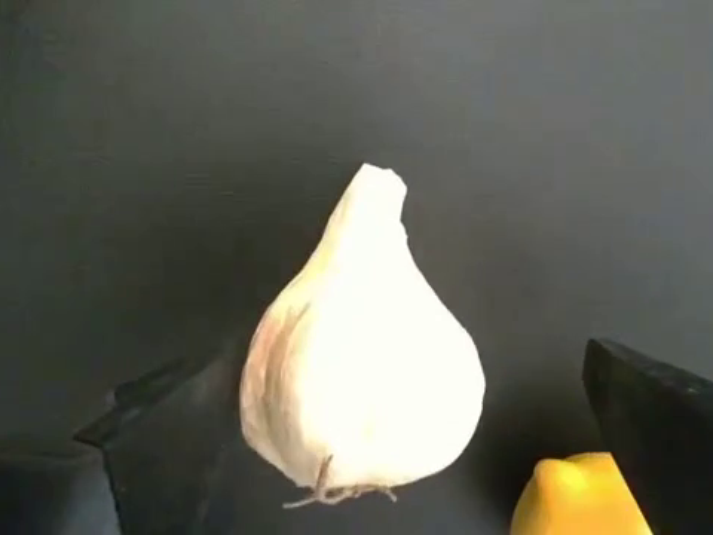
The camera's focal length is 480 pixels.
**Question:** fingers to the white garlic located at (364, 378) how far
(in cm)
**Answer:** The distance separating the white garlic from the fingertips is 2.7 cm.

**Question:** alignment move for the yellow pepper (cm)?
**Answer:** In the plane at right angles to the fingers, the tool must move to align with the yellow pepper by 3.5 cm to the right and 3.3 cm down.

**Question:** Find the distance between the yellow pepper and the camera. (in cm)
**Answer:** The camera is separated from the yellow pepper by 11.0 cm.

